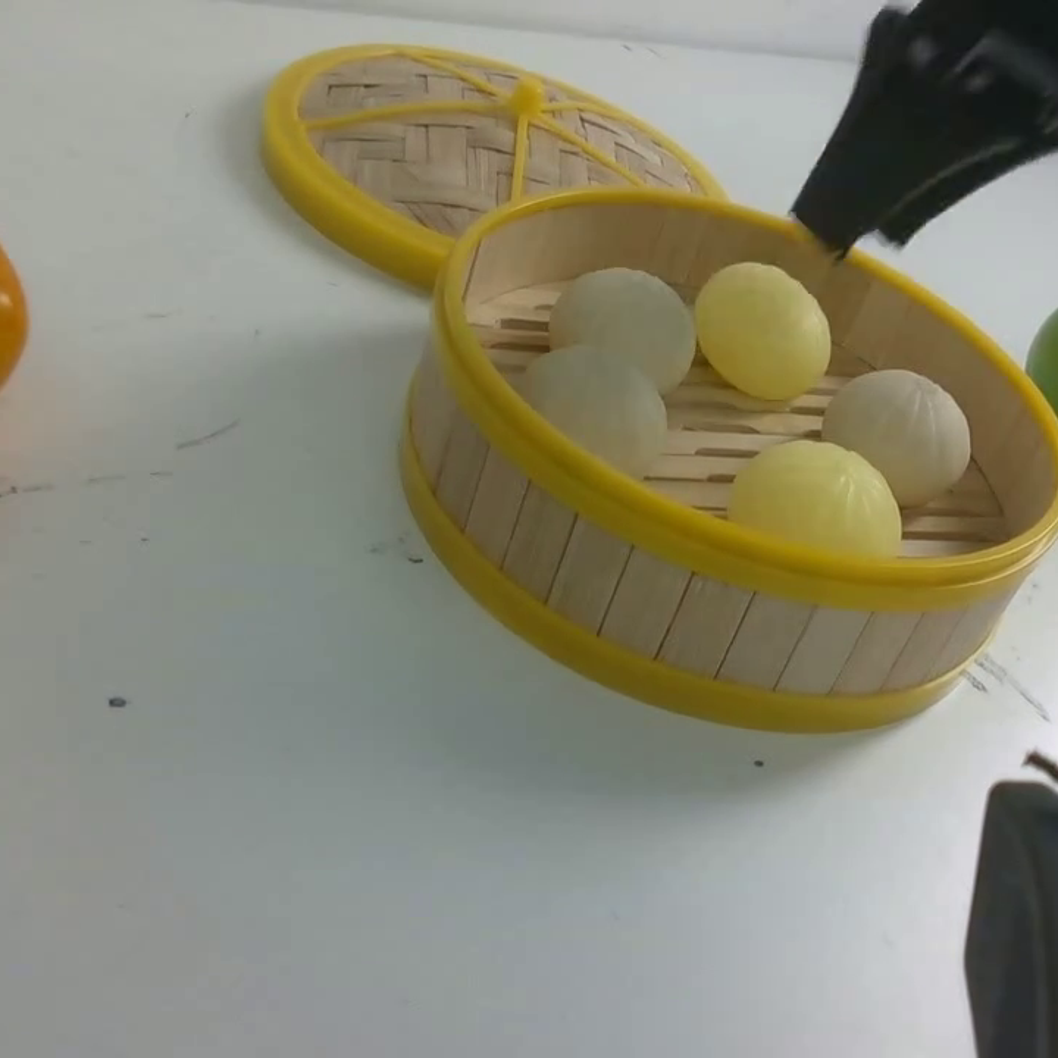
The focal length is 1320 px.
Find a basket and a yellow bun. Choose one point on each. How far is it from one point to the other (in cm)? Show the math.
Basket: at (750, 629), depth ≈ 37.3 cm
Yellow bun: at (763, 328), depth ≈ 47.8 cm
Difference across the image ≈ 10.3 cm
Depth difference = 47.8 − 37.3 = 10.5 cm
Total distance = √(difference across the image² + depth difference²) = √(10.3² + 10.5²) = 14.7 cm
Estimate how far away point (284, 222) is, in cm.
54.3
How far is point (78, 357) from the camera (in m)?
0.44
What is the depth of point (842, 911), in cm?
35.6
